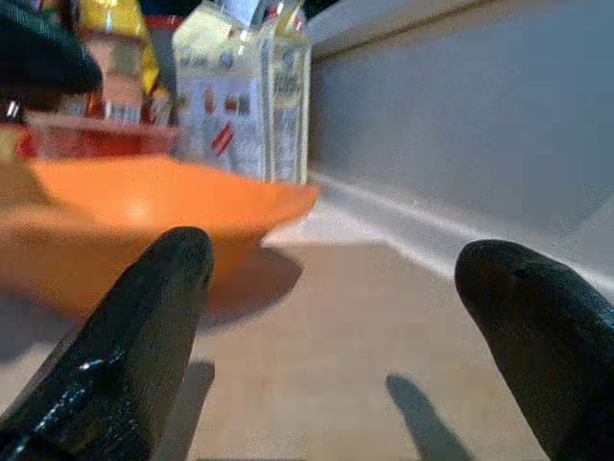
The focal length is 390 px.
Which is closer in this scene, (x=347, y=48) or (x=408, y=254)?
(x=408, y=254)

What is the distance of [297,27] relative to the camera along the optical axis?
0.386 m

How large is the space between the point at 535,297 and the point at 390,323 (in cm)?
13.9

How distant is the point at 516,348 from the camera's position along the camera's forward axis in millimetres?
79

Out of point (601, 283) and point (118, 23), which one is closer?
point (601, 283)

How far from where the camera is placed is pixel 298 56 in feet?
1.298

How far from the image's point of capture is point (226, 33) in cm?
43.0

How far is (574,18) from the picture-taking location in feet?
0.717

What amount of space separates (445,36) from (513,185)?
139mm

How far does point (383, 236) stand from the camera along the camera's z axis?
14.30 inches

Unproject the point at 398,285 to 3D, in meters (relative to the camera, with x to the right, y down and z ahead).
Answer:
(0.060, 0.039, 0.256)

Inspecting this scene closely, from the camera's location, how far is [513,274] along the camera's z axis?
0.077 m

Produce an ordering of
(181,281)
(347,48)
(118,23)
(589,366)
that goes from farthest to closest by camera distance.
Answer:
1. (347,48)
2. (118,23)
3. (181,281)
4. (589,366)

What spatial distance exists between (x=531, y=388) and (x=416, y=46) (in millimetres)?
336

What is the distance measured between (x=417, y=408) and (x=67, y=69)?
0.165m

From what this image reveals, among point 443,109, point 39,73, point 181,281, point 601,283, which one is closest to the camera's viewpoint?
point 181,281

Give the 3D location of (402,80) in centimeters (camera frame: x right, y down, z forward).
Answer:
(9.1, -13.9, 36.8)

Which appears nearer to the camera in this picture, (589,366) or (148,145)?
(589,366)

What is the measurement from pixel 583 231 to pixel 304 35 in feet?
1.016

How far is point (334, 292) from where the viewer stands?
0.235m

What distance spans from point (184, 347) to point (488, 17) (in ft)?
0.978

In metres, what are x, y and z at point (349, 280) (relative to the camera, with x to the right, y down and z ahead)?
(0.028, 0.036, 0.255)

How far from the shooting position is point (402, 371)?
16.3 centimetres
